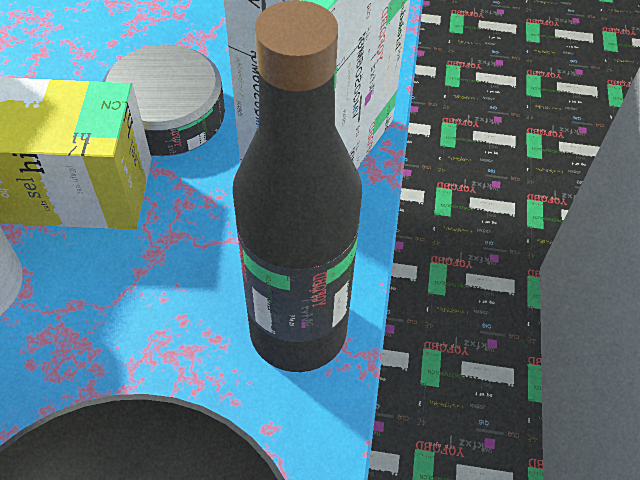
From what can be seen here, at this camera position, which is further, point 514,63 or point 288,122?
point 514,63

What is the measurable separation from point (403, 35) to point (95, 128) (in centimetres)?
20.4

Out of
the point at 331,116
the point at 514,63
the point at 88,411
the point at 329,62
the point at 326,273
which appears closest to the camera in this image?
the point at 329,62

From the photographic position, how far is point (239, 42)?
1.348 feet

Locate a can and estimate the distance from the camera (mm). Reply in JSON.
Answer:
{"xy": [173, 96], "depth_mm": 519}

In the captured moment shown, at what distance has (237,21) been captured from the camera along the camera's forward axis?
0.399 m

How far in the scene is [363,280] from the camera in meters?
0.479

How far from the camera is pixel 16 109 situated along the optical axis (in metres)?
0.455

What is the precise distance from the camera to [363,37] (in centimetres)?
42.3

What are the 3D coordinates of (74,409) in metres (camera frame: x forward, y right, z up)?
(0.381, -0.125, -0.086)

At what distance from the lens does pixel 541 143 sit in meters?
1.782

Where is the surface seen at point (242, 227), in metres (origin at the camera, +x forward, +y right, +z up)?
(0.343, -0.036, 0.006)

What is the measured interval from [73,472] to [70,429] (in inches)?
0.95

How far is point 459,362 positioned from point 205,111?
3.463ft

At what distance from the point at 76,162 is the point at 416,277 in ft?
3.874

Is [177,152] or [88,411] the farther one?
[177,152]

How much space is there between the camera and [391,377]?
56.53 inches

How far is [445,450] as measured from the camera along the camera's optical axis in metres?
1.358
